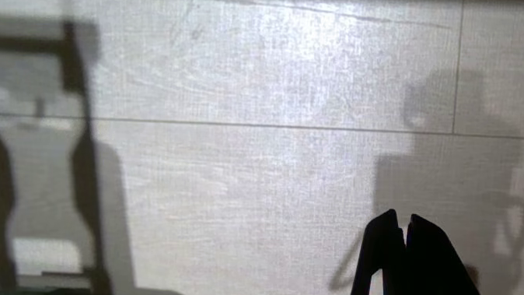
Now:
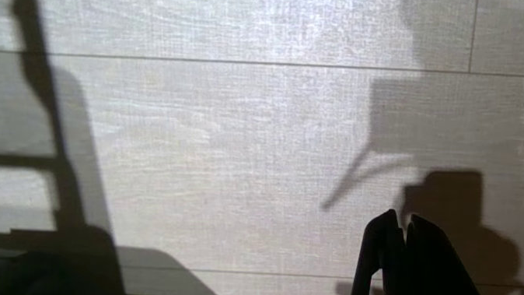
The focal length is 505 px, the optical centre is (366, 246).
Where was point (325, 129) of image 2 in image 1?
[328, 182]
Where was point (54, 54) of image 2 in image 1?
[98, 119]
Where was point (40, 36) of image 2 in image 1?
[87, 104]
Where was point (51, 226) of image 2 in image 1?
[78, 270]
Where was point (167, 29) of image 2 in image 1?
[196, 99]
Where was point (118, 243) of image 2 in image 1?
[139, 285]
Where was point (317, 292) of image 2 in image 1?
out of view
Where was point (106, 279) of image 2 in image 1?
out of view
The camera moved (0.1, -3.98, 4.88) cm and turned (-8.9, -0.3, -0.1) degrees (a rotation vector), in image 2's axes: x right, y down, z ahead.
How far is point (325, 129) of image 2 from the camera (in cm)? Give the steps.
In image 1: (328, 182)
Lens distortion: small
Without the rotation = (328, 182) rotated by (8.9, 0.3, 0.1) degrees = (330, 100)
Disparity in y = 100 − 129 = -29 px
Pixels from centre = 100 − 246 = -146 px
Depth = (focal length × move down − pixels from centre × move ahead) / disparity = (505 × (-3.98) − (-146) × 4.88) / (-29) = (-2009.9 − (-712.48)) / (-29) = -1297.42 / (-29) = 44.7 cm
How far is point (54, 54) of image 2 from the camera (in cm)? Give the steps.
In image 1: (98, 119)
Lens distortion: small
Without the rotation = (98, 119) rotated by (8.9, 0.3, 0.1) degrees = (87, 31)
Disparity in x = 87 − 54 = 33 px
Pixels from centre = 87 − 366 = -279 px
Depth = (focal length × move right − pixels from centre × move ahead) / disparity = (505 × 0.1 − (-279) × 4.88) / 33 = (50.5 − (-1361.52)) / 33 = 1412.02 / 33 = 42.8 cm
